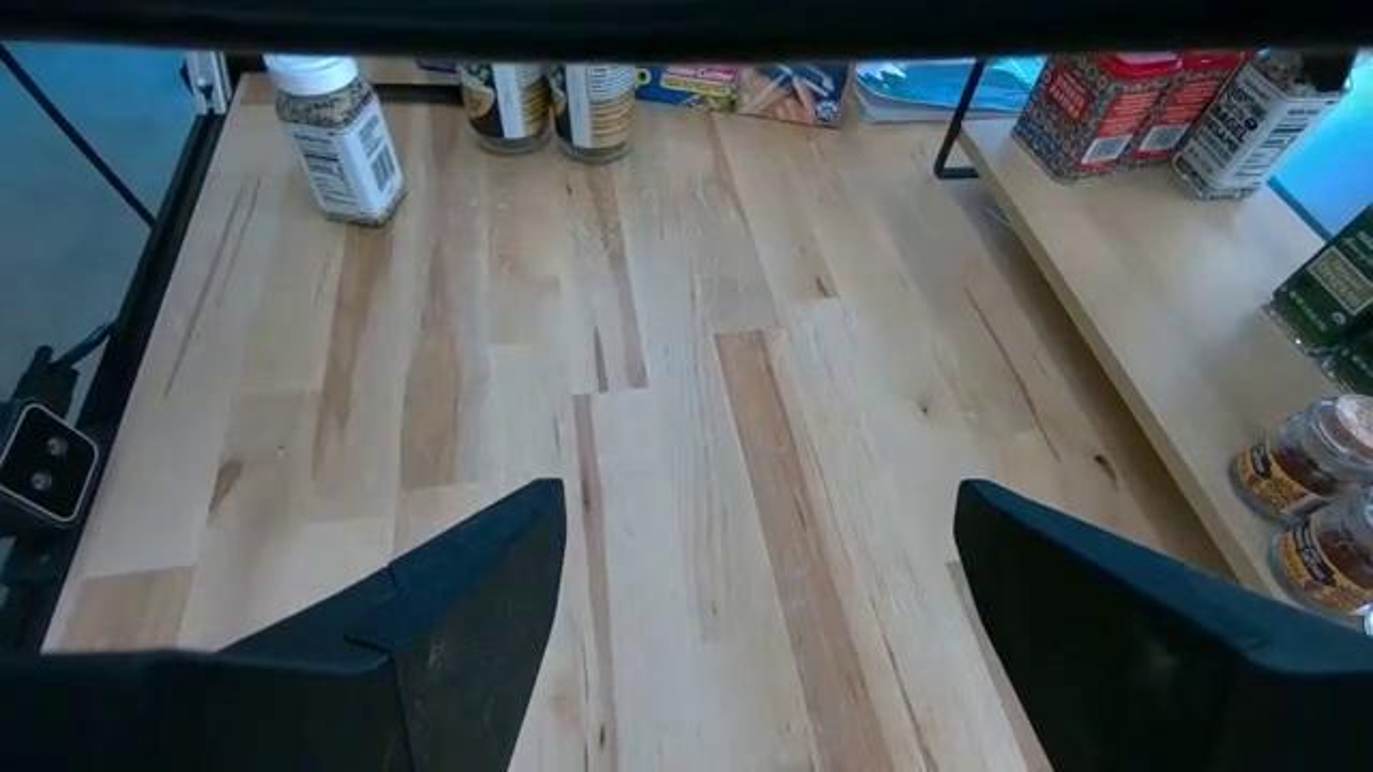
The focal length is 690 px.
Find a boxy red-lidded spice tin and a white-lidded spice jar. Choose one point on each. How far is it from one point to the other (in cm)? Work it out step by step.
Boxy red-lidded spice tin: at (1099, 88), depth ≈ 41.8 cm
White-lidded spice jar: at (331, 116), depth ≈ 38.7 cm
Gap across the image ≈ 45.2 cm
Depth gap = 41.8 - 38.7 = 3.1 cm
Straight-line distance = sqrt(gap across the image^2 + depth gap^2) = sqrt(45.2^2 + 3.1^2) = 45.3 cm
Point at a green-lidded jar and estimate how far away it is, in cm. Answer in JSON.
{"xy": [1322, 299], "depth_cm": 37.4}
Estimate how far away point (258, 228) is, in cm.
44.4
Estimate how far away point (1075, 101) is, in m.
0.435
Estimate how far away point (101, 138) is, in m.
0.482
